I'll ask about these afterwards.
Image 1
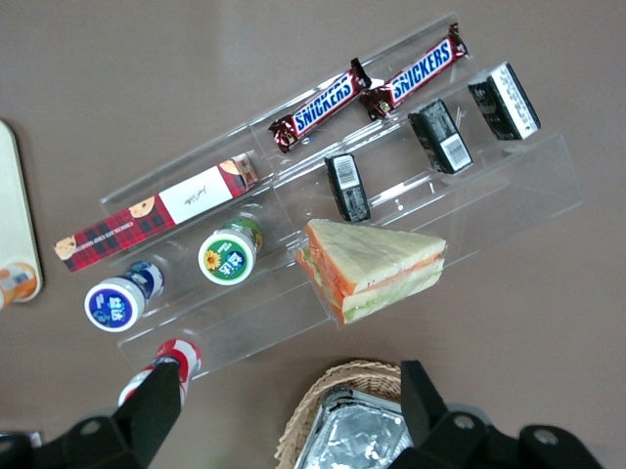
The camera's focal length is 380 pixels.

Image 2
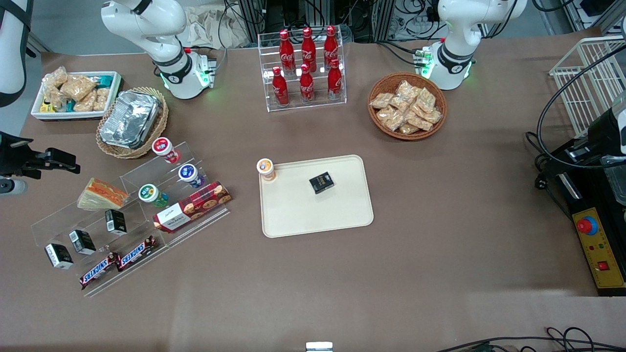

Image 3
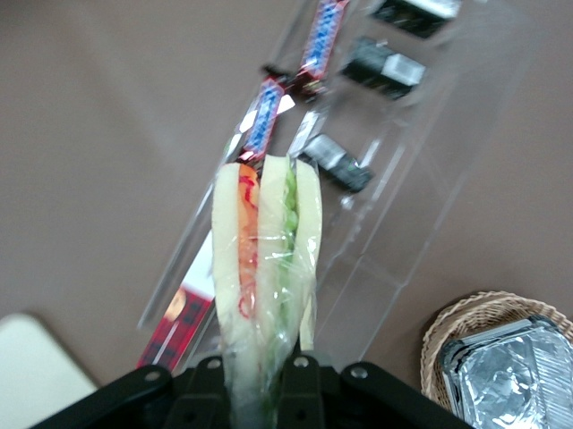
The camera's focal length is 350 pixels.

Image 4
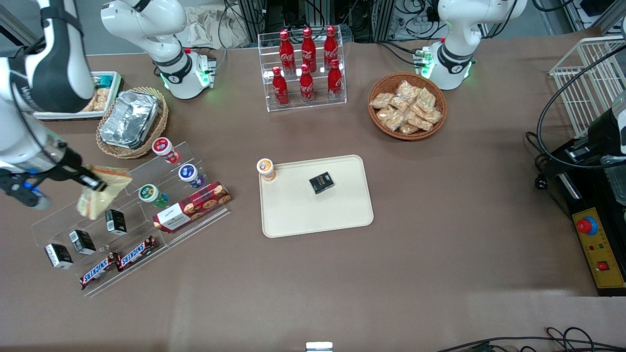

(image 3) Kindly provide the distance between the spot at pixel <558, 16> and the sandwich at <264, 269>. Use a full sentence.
Between the spot at pixel <558, 16> and the sandwich at <264, 269>, the distance is 23.5 inches.
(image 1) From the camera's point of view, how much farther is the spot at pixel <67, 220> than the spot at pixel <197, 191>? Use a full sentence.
The spot at pixel <67, 220> sits deeper in the scene than the spot at pixel <197, 191>, by 4.8 inches.
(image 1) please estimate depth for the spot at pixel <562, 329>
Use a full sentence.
The distance from the camera to the spot at pixel <562, 329> comes out to 22.6 inches.
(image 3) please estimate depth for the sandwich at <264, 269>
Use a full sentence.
The z-distance from the camera to the sandwich at <264, 269> is 5.2 inches.
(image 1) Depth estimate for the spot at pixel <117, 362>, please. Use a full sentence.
Looking through the camera, the spot at pixel <117, 362> is about 23.3 inches away.
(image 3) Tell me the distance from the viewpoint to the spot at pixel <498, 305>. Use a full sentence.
The camera sees the spot at pixel <498, 305> at a depth of 19.6 inches.
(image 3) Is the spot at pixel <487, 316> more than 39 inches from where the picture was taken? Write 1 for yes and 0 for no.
0
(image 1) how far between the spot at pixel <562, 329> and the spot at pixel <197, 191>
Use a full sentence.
The distance separating the spot at pixel <562, 329> and the spot at pixel <197, 191> is roughly 22.3 inches.
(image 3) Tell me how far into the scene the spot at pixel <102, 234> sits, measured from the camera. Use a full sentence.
Relative to the camera, the spot at pixel <102, 234> sits at a depth of 18.8 inches.
